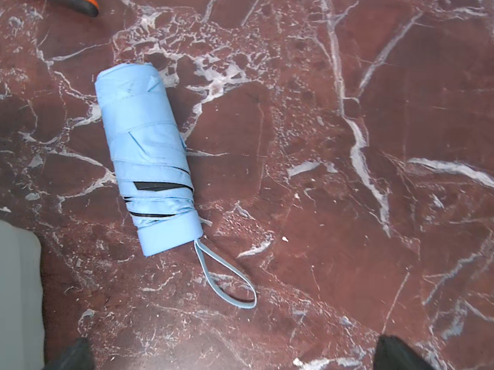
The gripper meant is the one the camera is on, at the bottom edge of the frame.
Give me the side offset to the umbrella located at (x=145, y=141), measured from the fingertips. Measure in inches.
Just about 3.1 inches left.
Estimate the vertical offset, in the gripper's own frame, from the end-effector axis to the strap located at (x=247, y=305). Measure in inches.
It's 4.8 inches down in the gripper's frame.
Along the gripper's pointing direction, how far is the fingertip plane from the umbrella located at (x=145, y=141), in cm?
About 17.5 centimeters, forward only.
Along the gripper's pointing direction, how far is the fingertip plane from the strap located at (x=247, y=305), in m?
The strap located at (x=247, y=305): 0.130 meters.
